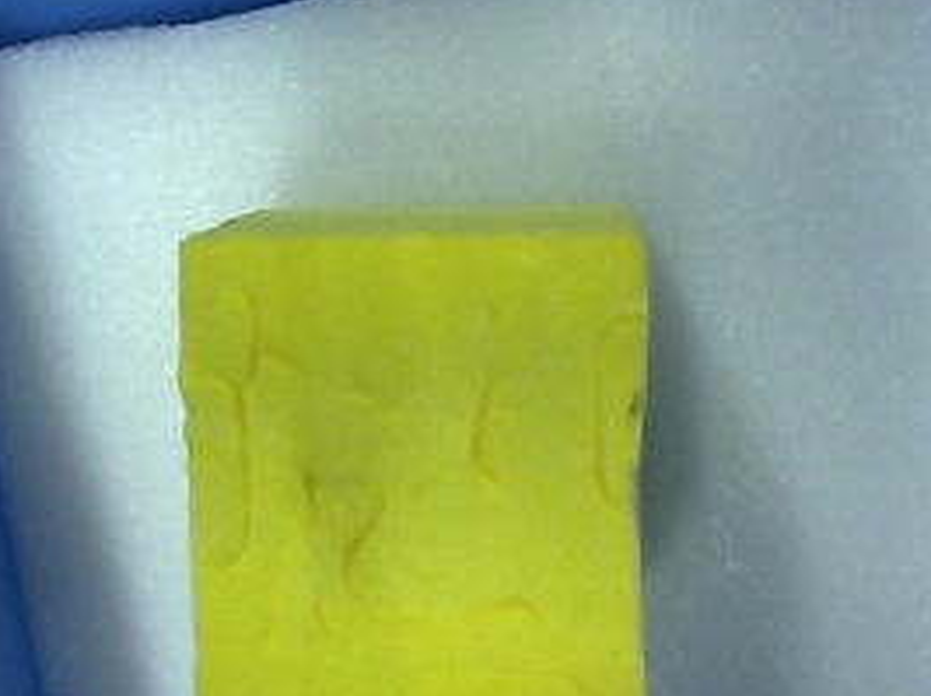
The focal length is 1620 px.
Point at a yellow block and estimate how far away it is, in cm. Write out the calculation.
Pixel: (411, 473)
Opposite edges: (190, 477), (638, 477)
Apparent size = 638 - 190 = 448 px
Actual size: about 5.7 cm
Depth = focal length * actual size / apparent size = 1620 * 5.7 / 448 = 20.6 cm
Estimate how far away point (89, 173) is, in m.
0.260
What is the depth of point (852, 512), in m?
0.256
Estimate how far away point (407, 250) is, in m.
0.206
